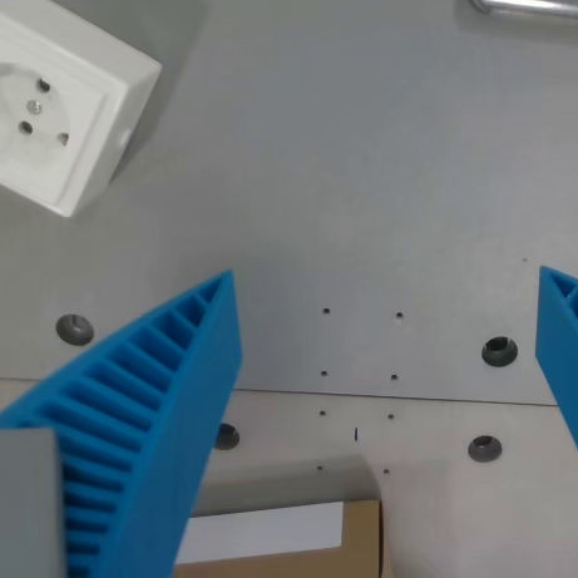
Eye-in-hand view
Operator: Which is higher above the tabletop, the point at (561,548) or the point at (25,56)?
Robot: point at (25,56)
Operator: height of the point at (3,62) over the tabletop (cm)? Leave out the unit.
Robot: 4.8
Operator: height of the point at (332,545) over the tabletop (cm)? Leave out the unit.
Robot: 3.5
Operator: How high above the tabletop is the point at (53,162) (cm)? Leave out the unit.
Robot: 4.8
